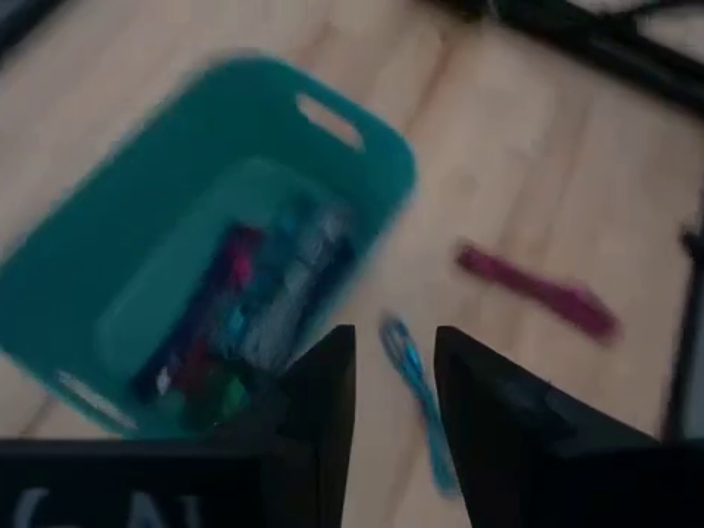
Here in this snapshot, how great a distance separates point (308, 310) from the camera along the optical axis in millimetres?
417

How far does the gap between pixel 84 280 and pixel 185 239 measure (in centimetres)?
9.6

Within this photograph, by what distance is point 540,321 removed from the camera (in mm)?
446

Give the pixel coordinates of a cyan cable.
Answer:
(423, 396)

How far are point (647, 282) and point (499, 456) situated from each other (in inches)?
19.42

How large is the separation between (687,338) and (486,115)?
1.006 feet

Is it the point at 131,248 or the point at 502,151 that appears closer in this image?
the point at 131,248

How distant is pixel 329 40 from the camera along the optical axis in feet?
1.748

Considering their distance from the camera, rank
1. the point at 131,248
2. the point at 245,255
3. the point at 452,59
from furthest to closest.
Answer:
the point at 452,59
the point at 245,255
the point at 131,248

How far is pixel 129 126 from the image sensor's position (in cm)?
46.3

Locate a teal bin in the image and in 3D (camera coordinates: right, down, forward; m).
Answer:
[60, 250], at (-0.197, -0.009, 0.322)

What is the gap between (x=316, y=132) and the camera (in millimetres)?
423

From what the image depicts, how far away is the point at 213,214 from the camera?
43.9 centimetres

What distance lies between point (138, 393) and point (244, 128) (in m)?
0.240

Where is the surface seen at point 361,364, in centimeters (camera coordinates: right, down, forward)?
(0.9, 8.7, 41.1)

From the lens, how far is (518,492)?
0.064m

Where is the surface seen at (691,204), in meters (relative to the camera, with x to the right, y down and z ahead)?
(0.378, -0.066, 0.518)

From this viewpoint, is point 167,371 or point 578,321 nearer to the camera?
point 167,371

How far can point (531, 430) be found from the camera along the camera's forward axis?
6.1 cm

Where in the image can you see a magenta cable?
[537,289]
